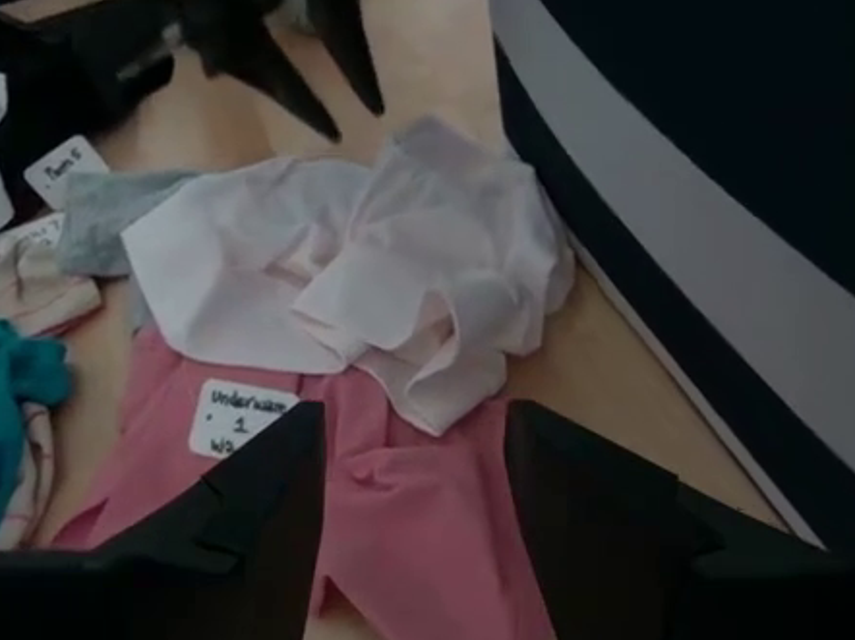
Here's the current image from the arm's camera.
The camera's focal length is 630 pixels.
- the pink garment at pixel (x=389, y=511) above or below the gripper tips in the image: Below
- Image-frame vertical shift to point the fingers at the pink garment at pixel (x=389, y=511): Down
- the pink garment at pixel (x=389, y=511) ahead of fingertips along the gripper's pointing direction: 103 mm
